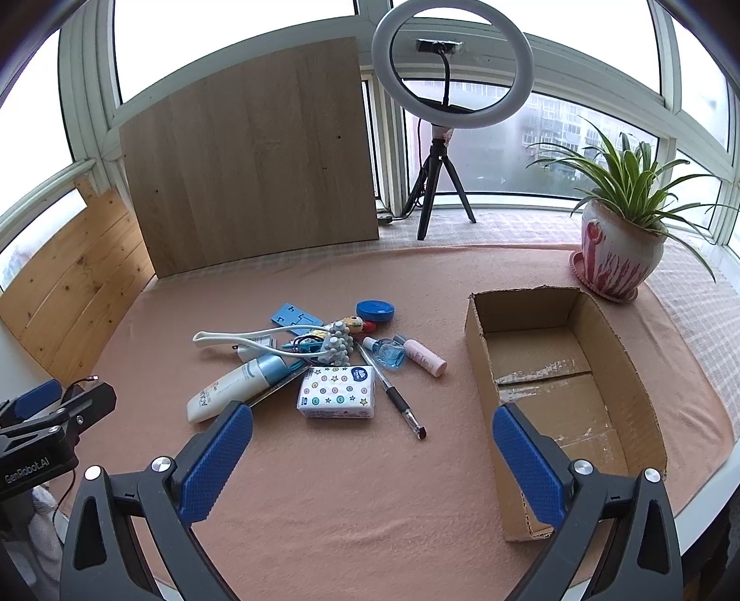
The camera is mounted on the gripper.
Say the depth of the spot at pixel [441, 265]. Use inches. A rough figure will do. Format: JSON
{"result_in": 18}
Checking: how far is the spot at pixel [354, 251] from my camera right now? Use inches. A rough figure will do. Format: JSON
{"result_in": 21}
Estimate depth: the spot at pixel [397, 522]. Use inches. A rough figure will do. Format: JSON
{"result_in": 8}
